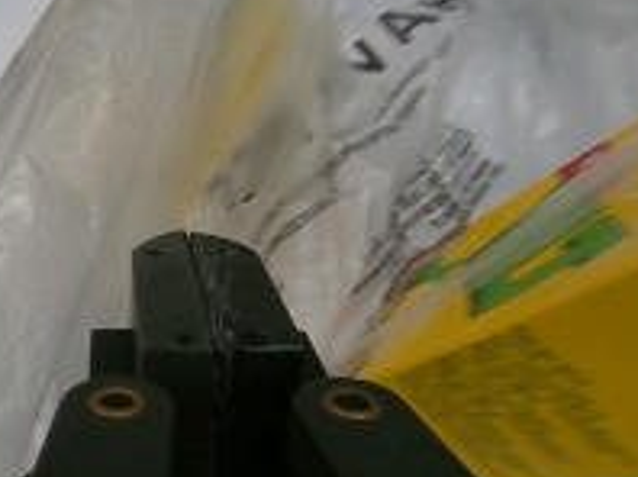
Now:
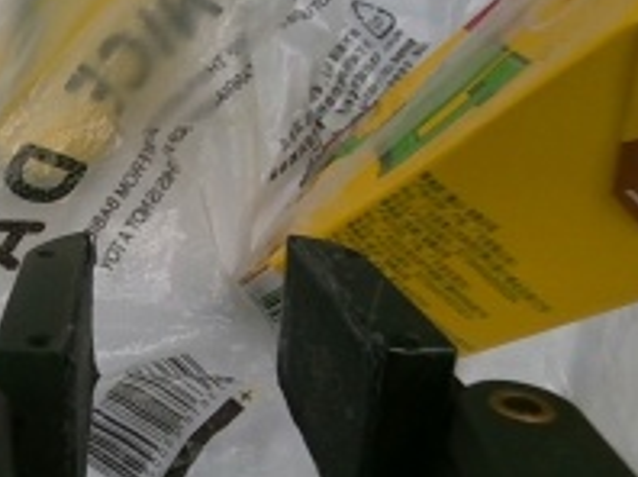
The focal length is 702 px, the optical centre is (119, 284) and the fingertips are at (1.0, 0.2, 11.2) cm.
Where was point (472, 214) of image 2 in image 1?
[564, 368]
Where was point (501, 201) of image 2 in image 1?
[594, 360]
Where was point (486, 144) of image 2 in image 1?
[583, 307]
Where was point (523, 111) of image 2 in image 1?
[622, 285]
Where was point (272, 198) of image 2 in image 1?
[354, 311]
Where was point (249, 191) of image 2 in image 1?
[333, 305]
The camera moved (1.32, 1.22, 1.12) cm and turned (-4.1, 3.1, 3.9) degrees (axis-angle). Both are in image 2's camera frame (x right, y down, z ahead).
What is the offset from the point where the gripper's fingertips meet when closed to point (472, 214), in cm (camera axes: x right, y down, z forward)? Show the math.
Match in image 1: (564, 368)
Lens distortion: small
With the camera's turn undone = (564, 368) rotated by (4.1, -3.1, -3.9) degrees = (513, 288)
Shift in y = 288 − 214 = 74 px
Pixels from centre = 288 − 284 = 4 px
Depth = (focal length × move down − pixels from centre × move ahead) / shift = (702 × 1.22 − 4 × 1.12) / 74 = (856.44 − 4.48) / 74 = 851.96 / 74 = 11.5 cm
Right of the camera = (x − centre x) × depth / focal length = (472 − 119) × 11.5 / 702 = 5.8 cm
Down from the camera = (y − centre y) × depth / focal length = (214 − 284) × 11.5 / 702 = -1.1 cm
Offset = (right, down, depth) − fingertips = (5.8, -1.1, 11.5) − (1.0, 0.2, 11.2) = (4.8, -1.3, 0.3) cm
Between the fingers? maybe
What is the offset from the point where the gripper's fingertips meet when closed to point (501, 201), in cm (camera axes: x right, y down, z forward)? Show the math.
Match in image 1: (594, 360)
Lens distortion: small
With the camera's turn undone = (594, 360) rotated by (4.1, -3.1, -3.9) degrees = (541, 278)
Shift in y = 278 − 201 = 77 px
Pixels from centre = 278 − 284 = -6 px
Depth = (focal length × move down − pixels from centre × move ahead) / shift = (702 × 1.22 − (-6) × 1.12) / 77 = (856.44 − (-6.72)) / 77 = 863.16 / 77 = 11.2 cm
Right of the camera = (x − centre x) × depth / focal length = (501 − 119) × 11.2 / 702 = 6.1 cm
Down from the camera = (y − centre y) × depth / focal length = (201 − 284) × 11.2 / 702 = -1.3 cm
Offset = (right, down, depth) − fingertips = (6.1, -1.3, 11.2) − (1.0, 0.2, 11.2) = (5.1, -1.5, 0.0) cm
Between the fingers? no
